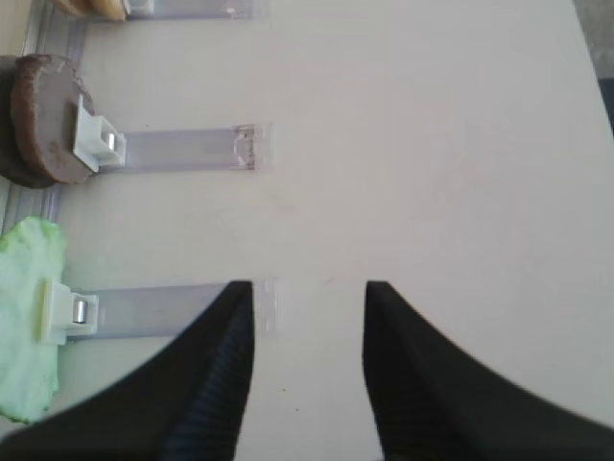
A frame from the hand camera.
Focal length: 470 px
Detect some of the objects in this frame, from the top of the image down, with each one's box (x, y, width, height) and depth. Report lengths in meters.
1. brown round object: [12, 55, 82, 128]; 0.297 m
2. brown round object: [0, 56, 54, 132]; 0.301 m
3. white plastic clip: [73, 95, 54, 77]; 0.337 m
4. clear plastic strip: [101, 125, 155, 48]; 0.375 m
5. green foam piece: [0, 217, 67, 206]; 0.279 m
6. white plastic clip: [41, 279, 58, 66]; 0.296 m
7. clear plastic strip: [71, 279, 205, 62]; 0.332 m

